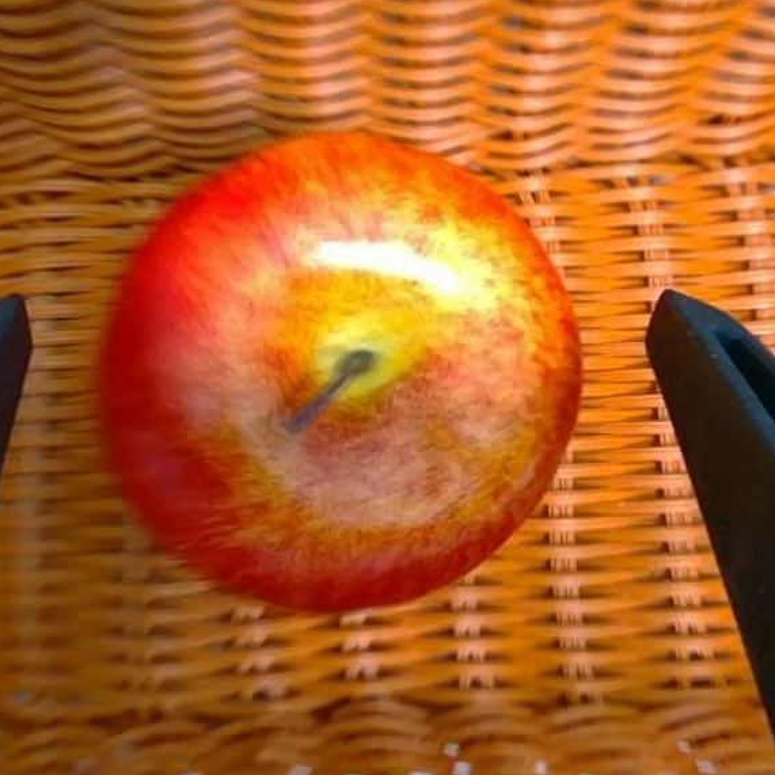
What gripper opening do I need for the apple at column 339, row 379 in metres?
I'd say 0.070 m.

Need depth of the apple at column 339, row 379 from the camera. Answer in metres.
Maybe 0.126 m.

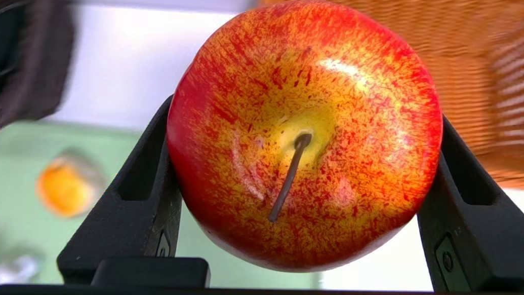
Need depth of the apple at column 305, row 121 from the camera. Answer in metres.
Maybe 0.076 m.

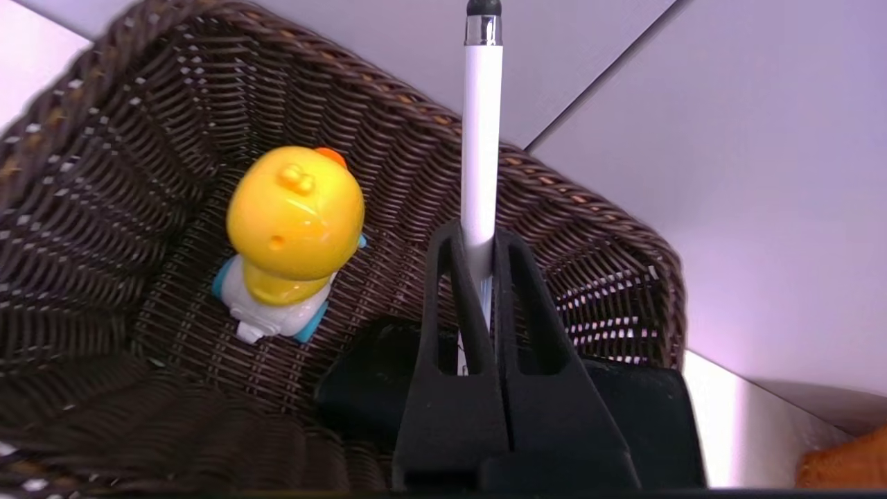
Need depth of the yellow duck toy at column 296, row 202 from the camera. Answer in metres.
Maybe 0.151 m.

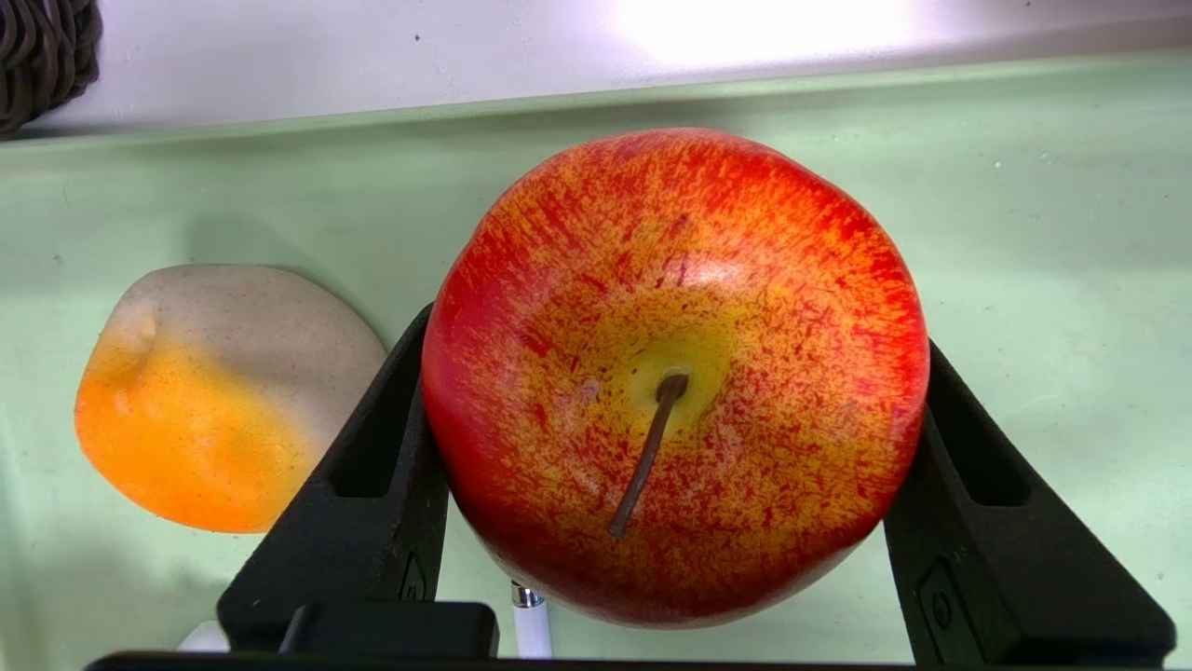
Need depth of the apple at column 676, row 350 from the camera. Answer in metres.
Maybe 0.073 m.

